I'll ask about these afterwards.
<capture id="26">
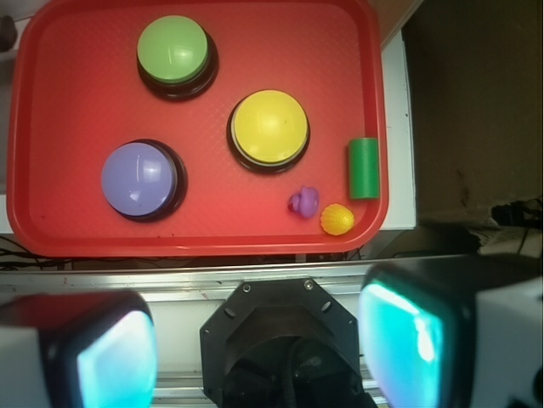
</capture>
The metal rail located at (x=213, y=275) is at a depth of twenty-nine centimetres.
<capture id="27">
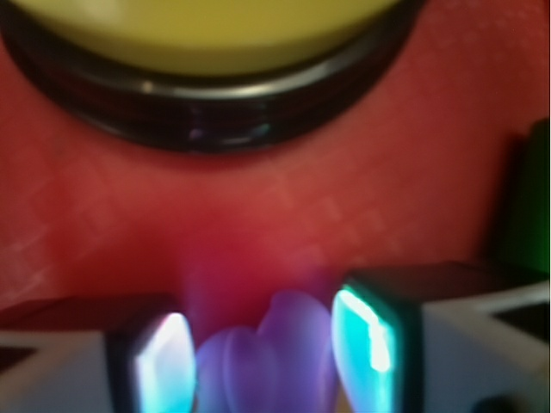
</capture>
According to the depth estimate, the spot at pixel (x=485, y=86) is eight centimetres from the camera.
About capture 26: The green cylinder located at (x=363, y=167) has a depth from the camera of twenty-eight centimetres.
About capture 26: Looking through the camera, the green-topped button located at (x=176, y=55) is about twenty-seven centimetres away.
